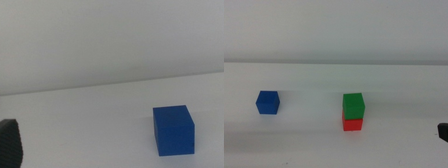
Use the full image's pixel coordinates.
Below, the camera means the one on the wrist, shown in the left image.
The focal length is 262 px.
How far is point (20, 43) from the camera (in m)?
0.60
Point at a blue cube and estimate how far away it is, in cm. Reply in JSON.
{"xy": [173, 130], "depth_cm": 35.3}
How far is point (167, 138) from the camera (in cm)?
35.8
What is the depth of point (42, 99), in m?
0.57
